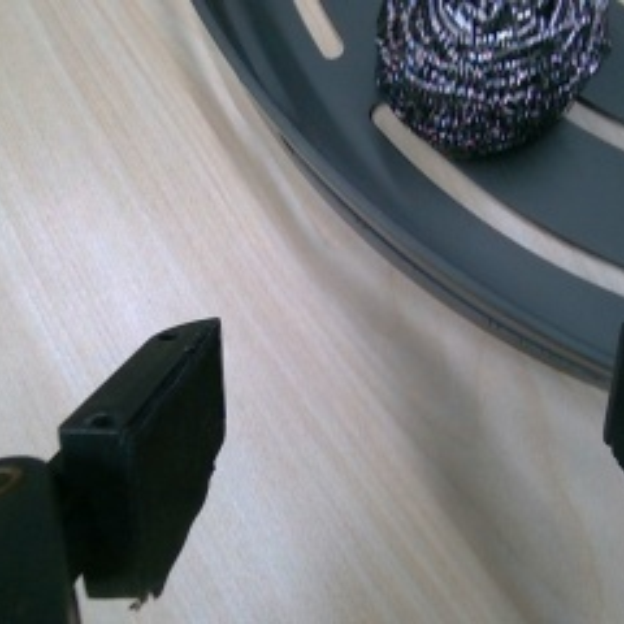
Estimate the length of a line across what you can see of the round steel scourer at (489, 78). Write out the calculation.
True size ≈ 5.3 cm
Endpoints: (378, 78), (586, 78)
Size in the image = 586 - 378 = 208 px
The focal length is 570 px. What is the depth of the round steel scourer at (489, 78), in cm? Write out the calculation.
Depth = focal length × true size / size in the image = 570 × 5.3 / 208 = 14.5 cm
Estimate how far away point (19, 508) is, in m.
0.06
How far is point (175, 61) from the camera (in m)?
0.18
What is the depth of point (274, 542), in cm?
16.4
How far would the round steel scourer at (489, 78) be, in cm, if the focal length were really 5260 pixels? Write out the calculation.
Depth = focal length × true size / size in the image = 5260 × 5.3 / 208 = 134.0 cm
